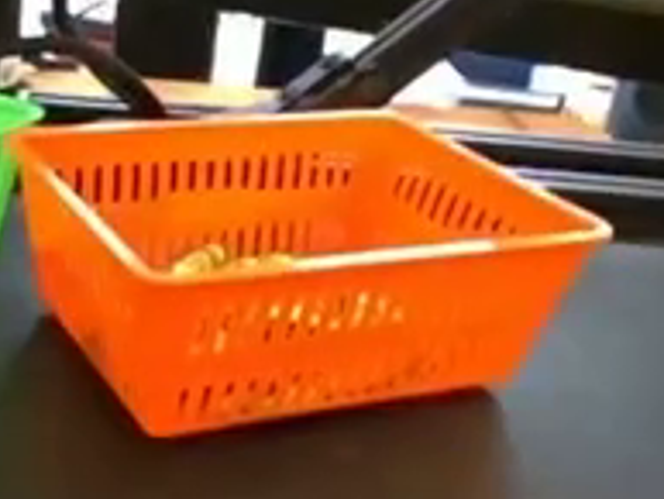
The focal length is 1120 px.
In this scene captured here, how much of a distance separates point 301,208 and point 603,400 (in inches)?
4.75

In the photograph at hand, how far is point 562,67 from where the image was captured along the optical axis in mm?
756

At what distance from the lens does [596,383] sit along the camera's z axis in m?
0.385

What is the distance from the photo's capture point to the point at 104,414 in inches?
12.20

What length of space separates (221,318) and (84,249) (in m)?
0.046

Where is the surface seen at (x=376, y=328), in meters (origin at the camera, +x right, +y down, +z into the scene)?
(0.011, 0.022, 0.316)

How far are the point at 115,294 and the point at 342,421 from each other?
0.084 m

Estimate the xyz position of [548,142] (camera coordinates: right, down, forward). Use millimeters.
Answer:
(96, -48, 564)

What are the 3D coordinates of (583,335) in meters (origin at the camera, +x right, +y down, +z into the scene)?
(0.084, 0.031, 0.415)

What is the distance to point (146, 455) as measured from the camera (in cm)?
29.6

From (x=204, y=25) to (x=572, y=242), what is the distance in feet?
1.649

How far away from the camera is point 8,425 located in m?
0.296

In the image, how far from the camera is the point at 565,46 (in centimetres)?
74.7

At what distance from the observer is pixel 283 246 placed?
414 millimetres

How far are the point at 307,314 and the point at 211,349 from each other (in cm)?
2.8

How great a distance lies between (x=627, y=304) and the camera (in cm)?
44.6

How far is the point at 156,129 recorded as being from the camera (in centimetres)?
36.9
